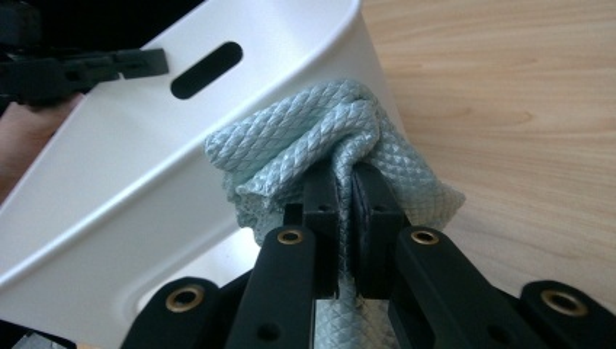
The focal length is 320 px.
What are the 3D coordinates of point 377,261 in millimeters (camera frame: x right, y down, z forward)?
(17, 21, 77)

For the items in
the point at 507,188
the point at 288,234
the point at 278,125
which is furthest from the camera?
the point at 507,188

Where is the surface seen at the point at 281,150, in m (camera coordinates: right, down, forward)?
(-0.008, -0.007, 0.099)

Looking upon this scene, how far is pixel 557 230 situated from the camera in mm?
164

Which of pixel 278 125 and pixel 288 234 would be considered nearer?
pixel 288 234

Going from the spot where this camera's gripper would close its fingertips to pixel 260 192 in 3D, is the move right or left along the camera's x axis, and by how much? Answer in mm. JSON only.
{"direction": "left", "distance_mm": 23}

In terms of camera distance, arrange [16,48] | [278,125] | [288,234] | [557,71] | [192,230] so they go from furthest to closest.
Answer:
[16,48] → [557,71] → [192,230] → [278,125] → [288,234]

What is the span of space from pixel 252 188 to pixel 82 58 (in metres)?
0.259

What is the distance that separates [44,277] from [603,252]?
24.7 cm

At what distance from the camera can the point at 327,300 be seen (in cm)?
9.0

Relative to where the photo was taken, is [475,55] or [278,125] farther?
[475,55]

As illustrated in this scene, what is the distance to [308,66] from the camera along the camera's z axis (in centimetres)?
10.3

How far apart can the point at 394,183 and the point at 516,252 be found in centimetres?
10.8

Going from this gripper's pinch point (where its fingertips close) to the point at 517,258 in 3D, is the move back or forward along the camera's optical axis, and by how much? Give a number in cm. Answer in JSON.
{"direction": "forward", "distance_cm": 5.2}

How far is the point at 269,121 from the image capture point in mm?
95

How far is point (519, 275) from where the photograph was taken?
0.159 metres

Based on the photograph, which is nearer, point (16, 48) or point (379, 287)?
point (379, 287)

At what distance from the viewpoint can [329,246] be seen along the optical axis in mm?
77

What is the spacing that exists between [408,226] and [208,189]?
8.0 centimetres

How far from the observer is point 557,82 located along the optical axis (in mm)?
225

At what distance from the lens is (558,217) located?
16.8 centimetres

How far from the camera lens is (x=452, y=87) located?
275mm

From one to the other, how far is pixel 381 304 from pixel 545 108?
0.208m

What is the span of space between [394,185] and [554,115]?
0.174 m

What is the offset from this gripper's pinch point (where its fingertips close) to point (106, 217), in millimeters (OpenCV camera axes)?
(-83, 9, 3)

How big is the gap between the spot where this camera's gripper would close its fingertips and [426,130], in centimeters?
17.5

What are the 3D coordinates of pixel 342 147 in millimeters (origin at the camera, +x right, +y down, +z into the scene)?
(11, -8, 98)
